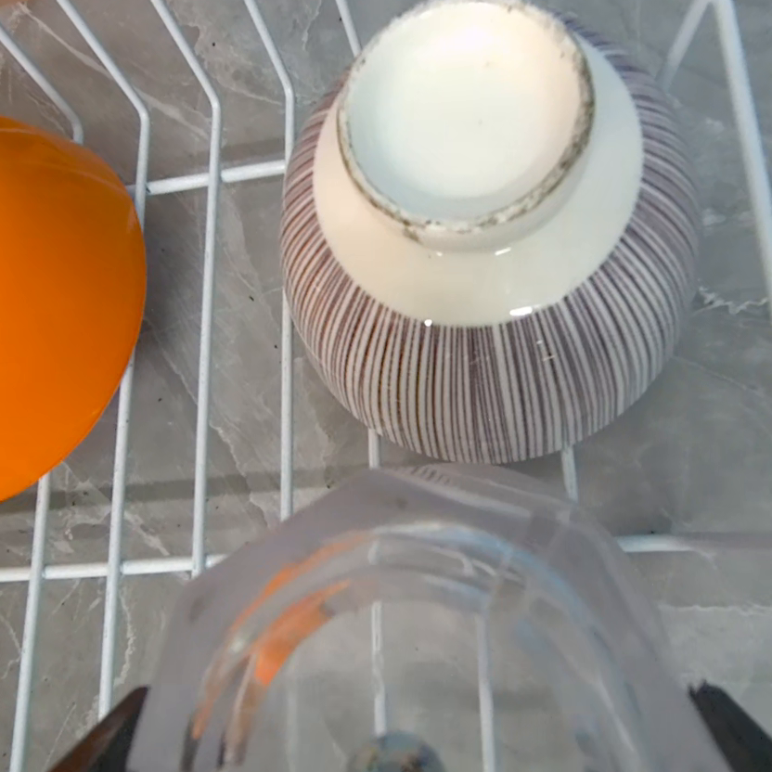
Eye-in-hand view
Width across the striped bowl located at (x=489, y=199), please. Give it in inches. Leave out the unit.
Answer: 3.8
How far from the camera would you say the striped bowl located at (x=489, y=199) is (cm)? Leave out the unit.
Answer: 11.5
